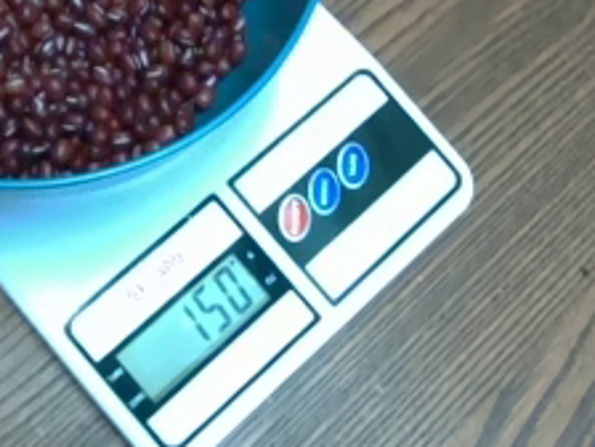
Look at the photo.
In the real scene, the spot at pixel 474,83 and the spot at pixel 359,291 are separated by 10.1 cm, point to point.
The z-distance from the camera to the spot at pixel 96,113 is 25.4 cm.
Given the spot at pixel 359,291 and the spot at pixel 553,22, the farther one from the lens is the spot at pixel 553,22.
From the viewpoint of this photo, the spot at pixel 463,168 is 32.0 cm away.
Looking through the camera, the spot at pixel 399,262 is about 30.8 cm away.
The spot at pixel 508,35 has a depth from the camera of 35.5 cm.
